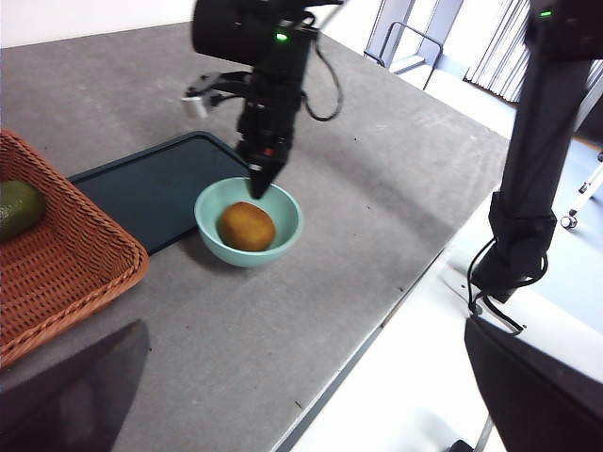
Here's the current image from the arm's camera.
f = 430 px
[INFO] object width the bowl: 13 centimetres
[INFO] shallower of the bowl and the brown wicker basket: the brown wicker basket
